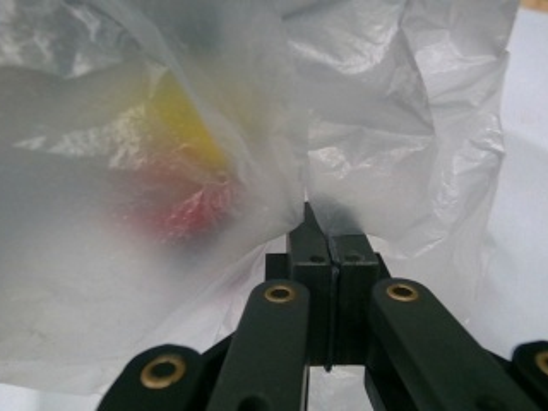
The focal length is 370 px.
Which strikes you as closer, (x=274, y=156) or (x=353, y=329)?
(x=353, y=329)

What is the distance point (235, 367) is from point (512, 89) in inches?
11.46

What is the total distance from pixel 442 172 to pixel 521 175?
0.104 meters

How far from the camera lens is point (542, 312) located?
164 mm

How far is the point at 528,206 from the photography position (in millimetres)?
199

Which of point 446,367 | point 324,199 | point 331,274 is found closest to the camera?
point 446,367

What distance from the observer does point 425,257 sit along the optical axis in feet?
0.494

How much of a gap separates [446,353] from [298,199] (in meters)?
0.069

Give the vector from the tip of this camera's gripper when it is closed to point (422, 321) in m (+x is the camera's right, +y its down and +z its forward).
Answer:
(0.013, 0.013, -0.050)

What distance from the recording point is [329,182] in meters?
0.114

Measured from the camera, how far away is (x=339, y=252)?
8.4 cm

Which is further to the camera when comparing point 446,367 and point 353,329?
point 353,329

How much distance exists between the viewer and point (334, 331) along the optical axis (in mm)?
81

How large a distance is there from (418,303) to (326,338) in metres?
0.023

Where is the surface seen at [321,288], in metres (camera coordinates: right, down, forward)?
(0.010, 0.018, 0.079)

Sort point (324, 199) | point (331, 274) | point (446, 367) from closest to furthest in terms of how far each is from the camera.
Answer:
point (446, 367)
point (331, 274)
point (324, 199)

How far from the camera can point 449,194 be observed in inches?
5.71

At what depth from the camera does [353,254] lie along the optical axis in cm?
8.3

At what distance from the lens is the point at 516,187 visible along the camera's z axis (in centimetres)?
20.8

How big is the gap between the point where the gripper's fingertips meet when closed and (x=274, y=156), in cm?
2.6

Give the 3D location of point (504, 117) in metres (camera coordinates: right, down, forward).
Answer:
(0.155, -0.059, 0.244)

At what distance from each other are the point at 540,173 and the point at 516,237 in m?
0.048

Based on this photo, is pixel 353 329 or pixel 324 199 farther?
pixel 324 199

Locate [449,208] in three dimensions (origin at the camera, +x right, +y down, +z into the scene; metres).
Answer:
(0.070, 0.001, 0.146)
